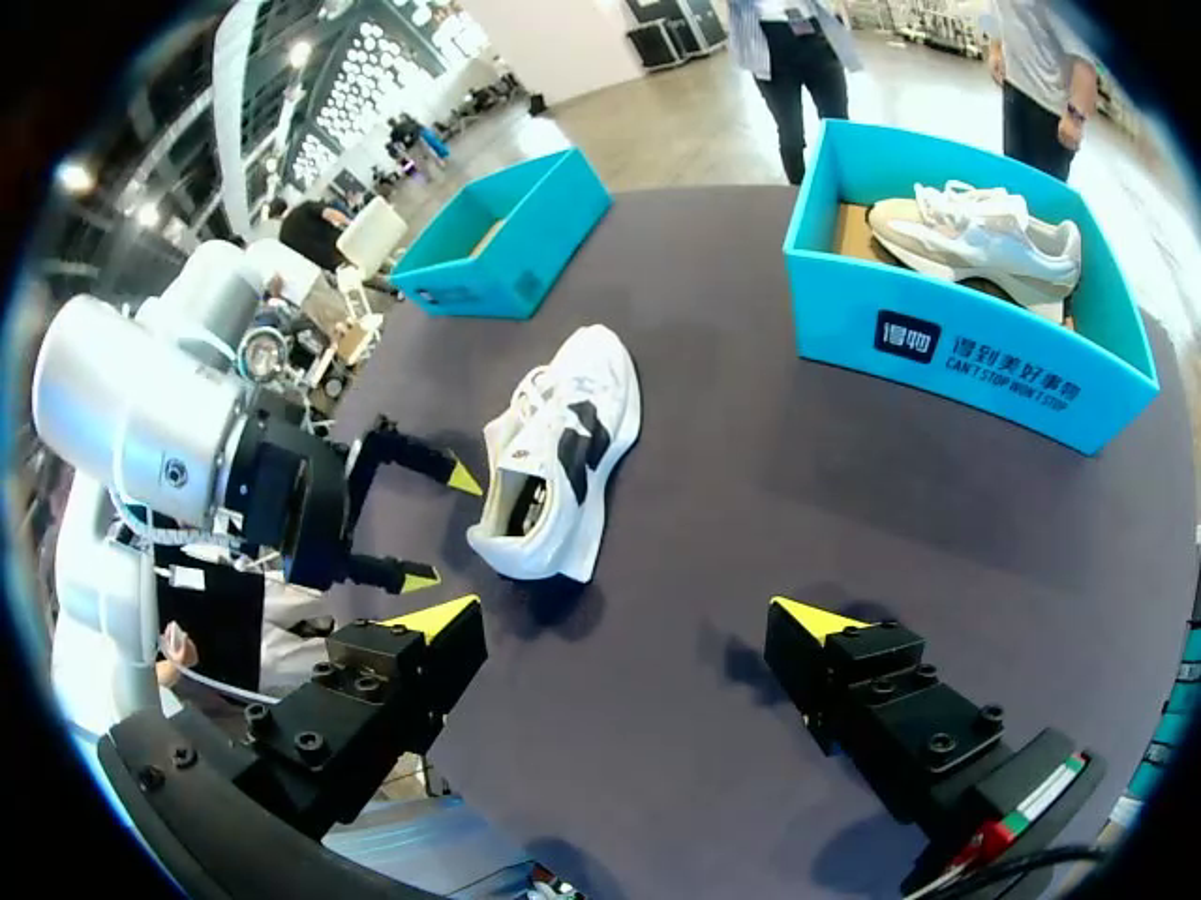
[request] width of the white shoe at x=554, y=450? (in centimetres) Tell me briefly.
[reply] The white shoe at x=554, y=450 is roughly 13.9cm across.
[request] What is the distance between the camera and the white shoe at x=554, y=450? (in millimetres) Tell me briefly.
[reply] The white shoe at x=554, y=450 is at a depth of 341mm.
